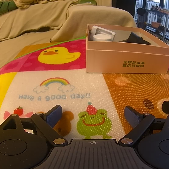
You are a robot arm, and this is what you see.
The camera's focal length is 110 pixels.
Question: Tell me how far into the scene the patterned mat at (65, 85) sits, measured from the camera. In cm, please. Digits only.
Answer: 20.9

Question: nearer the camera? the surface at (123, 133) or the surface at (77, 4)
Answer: surface at (123, 133)

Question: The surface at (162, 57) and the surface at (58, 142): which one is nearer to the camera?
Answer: surface at (58, 142)

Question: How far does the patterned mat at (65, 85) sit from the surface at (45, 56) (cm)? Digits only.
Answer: 14.5

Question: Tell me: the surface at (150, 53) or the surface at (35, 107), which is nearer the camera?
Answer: surface at (35, 107)

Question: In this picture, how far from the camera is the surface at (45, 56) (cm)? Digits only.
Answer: 30.5

